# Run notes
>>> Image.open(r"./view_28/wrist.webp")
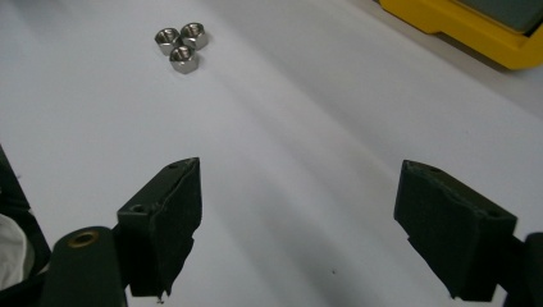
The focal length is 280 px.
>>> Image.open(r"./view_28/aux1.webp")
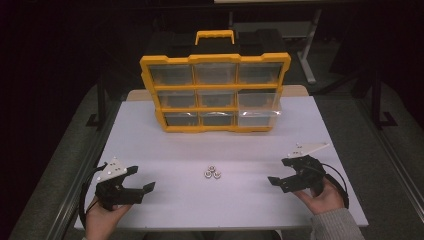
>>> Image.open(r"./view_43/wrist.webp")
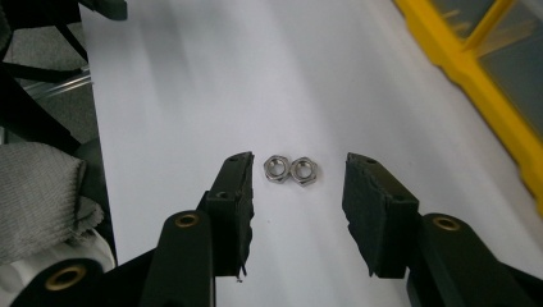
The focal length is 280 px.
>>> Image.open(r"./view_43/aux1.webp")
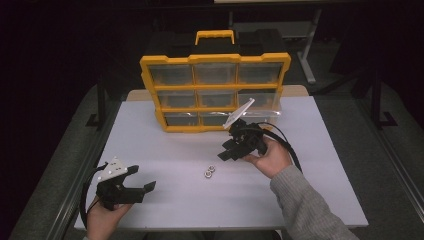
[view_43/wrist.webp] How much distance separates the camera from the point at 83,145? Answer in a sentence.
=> The distance from the camera to the point at 83,145 is 39.3 cm.
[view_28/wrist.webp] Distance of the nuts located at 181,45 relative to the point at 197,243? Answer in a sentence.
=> A straight line from the point at 197,243 to the nuts located at 181,45 would be 16.8 cm long.
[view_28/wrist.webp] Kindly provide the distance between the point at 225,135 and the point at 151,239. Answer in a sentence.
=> distance from the point at 225,135 to the point at 151,239 is roughly 14.3 cm
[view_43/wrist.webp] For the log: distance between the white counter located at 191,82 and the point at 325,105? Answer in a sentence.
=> The white counter located at 191,82 and the point at 325,105 are 14.1 cm apart.
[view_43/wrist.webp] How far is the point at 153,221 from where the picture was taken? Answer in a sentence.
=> Looking through the camera, the point at 153,221 is about 24.2 cm away.
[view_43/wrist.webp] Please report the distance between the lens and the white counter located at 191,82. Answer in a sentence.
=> The scene depth at the white counter located at 191,82 is 29.0 cm.
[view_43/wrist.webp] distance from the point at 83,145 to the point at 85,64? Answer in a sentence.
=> Measured point to point, the point at 83,145 and the point at 85,64 are 88.4 cm apart.
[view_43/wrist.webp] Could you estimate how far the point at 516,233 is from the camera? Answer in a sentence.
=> The camera sees the point at 516,233 at a depth of 20.0 cm.
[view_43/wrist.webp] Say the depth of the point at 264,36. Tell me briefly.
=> The scene depth at the point at 264,36 is 29.9 cm.
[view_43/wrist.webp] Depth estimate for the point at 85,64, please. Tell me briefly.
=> The depth of the point at 85,64 is 107.3 cm.
